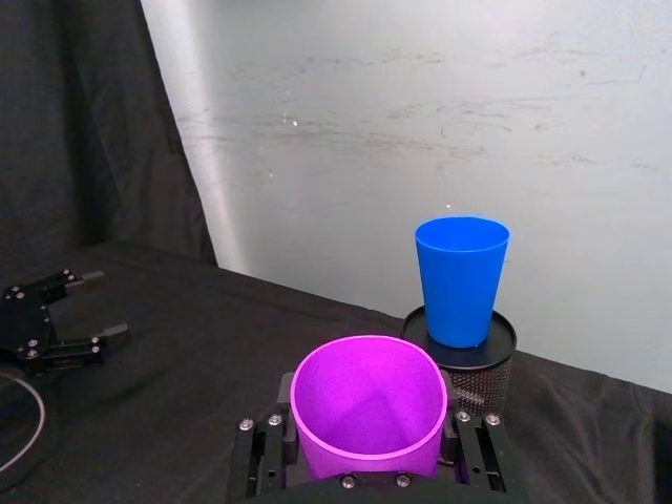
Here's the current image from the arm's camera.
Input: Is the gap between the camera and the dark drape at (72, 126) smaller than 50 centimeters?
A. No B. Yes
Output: A.
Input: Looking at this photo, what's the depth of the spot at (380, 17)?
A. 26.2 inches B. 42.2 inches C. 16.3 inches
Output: A.
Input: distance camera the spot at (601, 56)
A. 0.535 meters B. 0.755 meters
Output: A.
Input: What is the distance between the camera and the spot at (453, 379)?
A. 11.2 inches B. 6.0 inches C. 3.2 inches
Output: A.
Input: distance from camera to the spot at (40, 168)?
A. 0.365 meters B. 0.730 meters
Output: B.
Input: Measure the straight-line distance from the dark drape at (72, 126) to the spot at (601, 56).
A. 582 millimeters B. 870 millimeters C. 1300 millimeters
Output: B.
